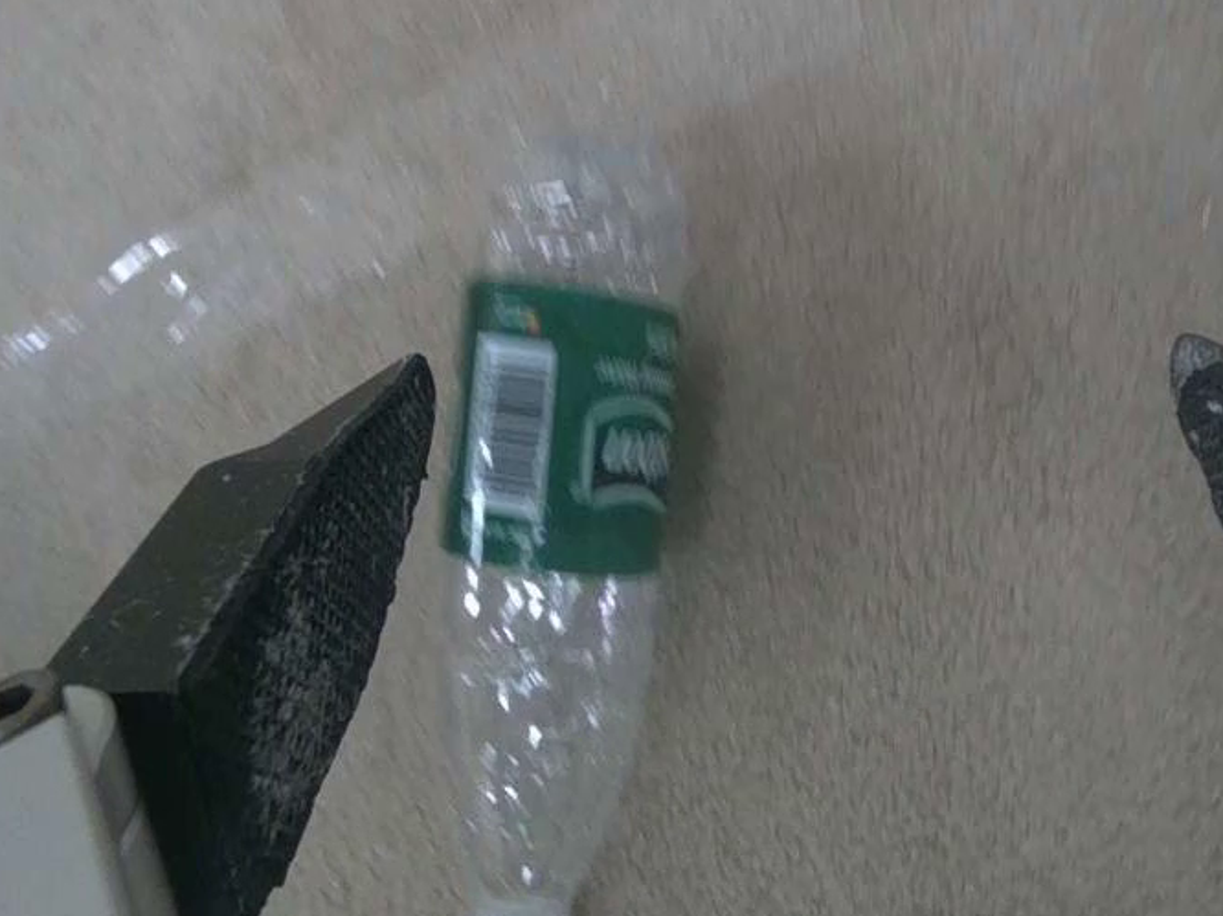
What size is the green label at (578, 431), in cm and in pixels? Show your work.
Physical size ≈ 5.1 cm
Edges: (463, 419), (671, 441)
Size in pixels = √((671 − 463)² + (441 − 419)²) = 209 px
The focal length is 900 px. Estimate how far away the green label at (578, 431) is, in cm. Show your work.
Distance from the camera = focal length × physical size / size in pixels = 900 × 5.1 / 209 = 22.0 cm
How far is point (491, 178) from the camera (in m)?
0.29
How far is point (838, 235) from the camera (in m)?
0.24
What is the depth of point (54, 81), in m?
0.38
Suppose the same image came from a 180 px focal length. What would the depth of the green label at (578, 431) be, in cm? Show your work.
Distance from the camera = focal length × physical size / size in pixels = 180 × 5.1 / 209 = 4.4 cm
